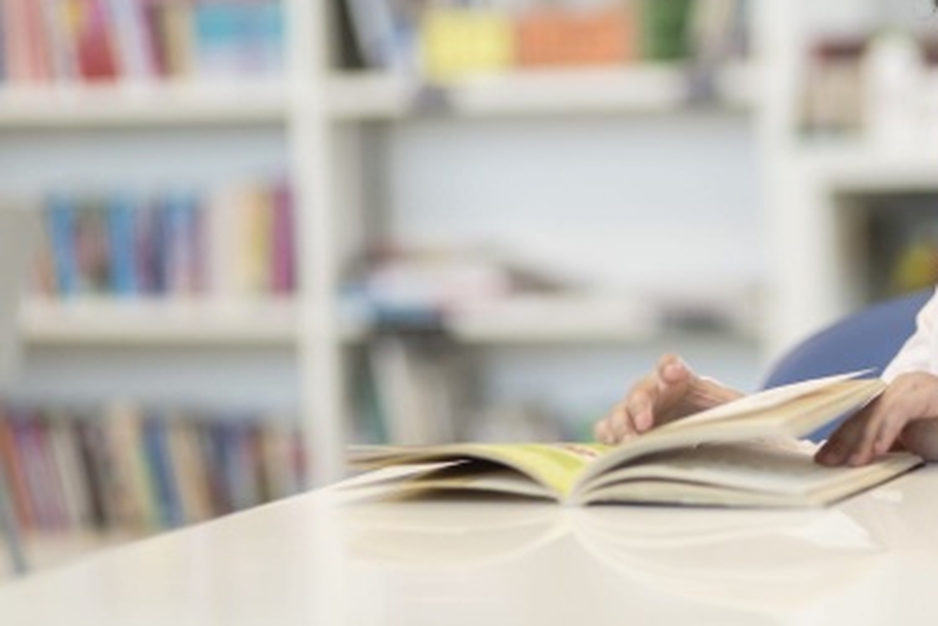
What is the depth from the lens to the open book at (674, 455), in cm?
213.2
